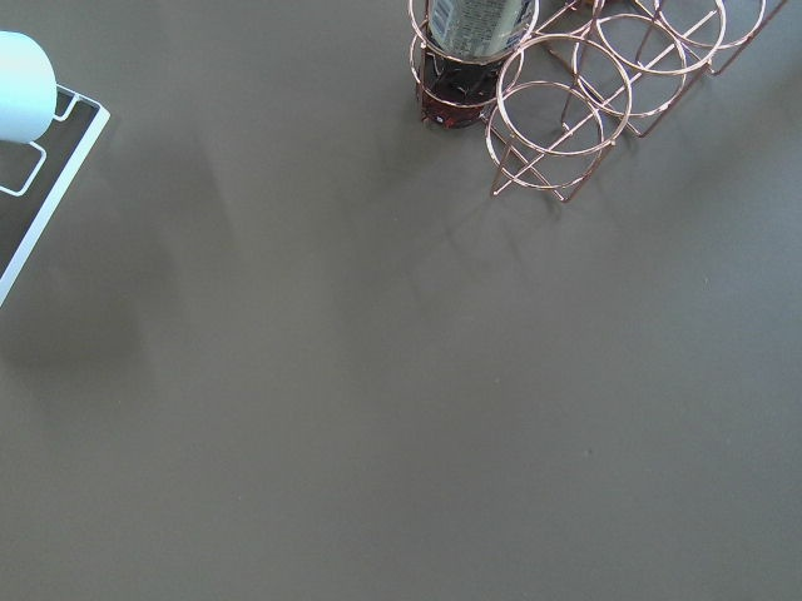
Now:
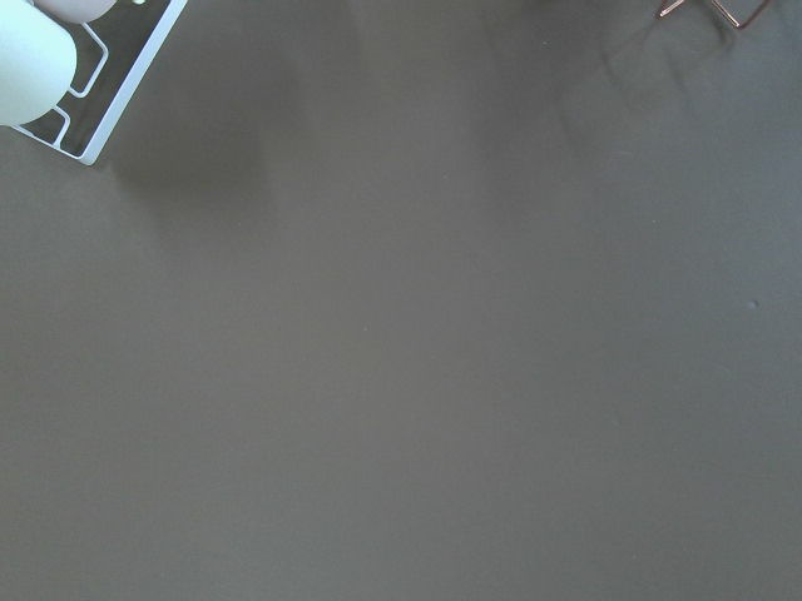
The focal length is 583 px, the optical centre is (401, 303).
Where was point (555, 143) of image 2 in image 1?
[408, 312]
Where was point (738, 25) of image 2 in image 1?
[563, 199]
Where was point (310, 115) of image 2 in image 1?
[184, 295]
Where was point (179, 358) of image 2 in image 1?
[64, 538]
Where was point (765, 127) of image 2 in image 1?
[590, 289]
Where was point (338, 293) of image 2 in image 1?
[215, 465]
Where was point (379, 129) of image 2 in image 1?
[248, 306]
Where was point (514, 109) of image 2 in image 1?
[370, 282]
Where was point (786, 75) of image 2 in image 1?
[606, 241]
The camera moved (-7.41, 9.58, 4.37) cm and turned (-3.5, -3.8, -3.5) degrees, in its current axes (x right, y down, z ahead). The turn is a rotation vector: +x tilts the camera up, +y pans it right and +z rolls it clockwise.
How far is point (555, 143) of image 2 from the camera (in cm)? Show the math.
In image 1: (408, 312)
Lens distortion: small
With the camera's turn undone = (408, 312) rotated by (3.5, 3.8, 3.5) degrees = (447, 278)
Disparity in y = 278 - 143 = 135 px
Pixels from centre = 278 - 303 = -25 px
Depth = (focal length * move down - pixels from centre * move ahead) / disparity = (583 * 9.58 - (-25) * 4.37) / 135 = (5585.14 - (-109.25)) / 135 = 5694.39 / 135 = 42.2 cm
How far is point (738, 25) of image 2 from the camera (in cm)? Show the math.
In image 1: (563, 199)
Lens distortion: small
With the camera's turn undone = (563, 199) rotated by (3.5, 3.8, 3.5) degrees = (615, 171)
Disparity in y = 171 - 25 = 146 px
Pixels from centre = 171 - 303 = -132 px
Depth = (focal length * move down - pixels from centre * move ahead) / disparity = (583 * 9.58 - (-132) * 4.37) / 146 = (5585.14 - (-576.84)) / 146 = 6161.98 / 146 = 42.2 cm
